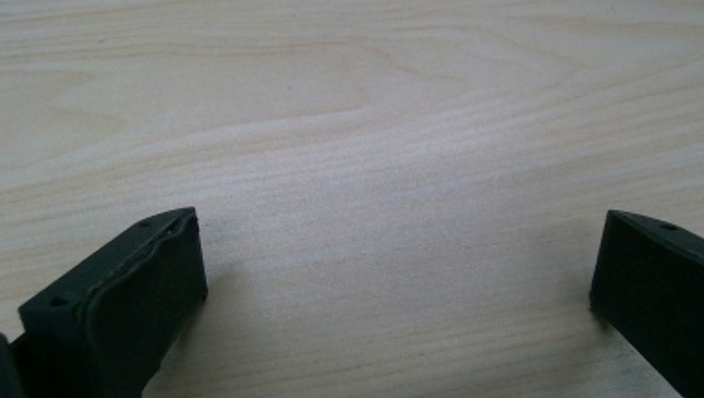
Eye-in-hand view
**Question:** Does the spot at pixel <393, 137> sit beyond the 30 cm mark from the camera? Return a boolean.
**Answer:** False

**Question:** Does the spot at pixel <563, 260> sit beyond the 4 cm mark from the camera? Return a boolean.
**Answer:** True

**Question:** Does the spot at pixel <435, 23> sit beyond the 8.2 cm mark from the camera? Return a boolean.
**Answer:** True

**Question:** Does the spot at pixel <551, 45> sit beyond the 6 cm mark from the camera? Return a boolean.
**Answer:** True

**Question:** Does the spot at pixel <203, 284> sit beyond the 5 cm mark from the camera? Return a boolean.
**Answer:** True

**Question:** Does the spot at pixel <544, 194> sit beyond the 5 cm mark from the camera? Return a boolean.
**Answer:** True

